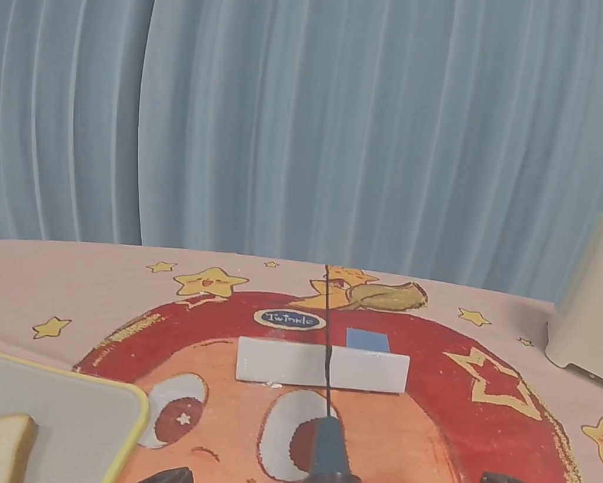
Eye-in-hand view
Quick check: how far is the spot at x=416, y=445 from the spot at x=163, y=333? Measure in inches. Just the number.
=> 8.2
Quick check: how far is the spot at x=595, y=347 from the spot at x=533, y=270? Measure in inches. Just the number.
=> 33.1
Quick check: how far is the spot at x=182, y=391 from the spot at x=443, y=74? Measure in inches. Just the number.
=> 36.2
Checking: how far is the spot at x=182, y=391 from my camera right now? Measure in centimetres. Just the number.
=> 17.4
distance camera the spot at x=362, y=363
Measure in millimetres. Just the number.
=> 186
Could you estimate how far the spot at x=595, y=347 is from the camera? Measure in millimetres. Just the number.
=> 199
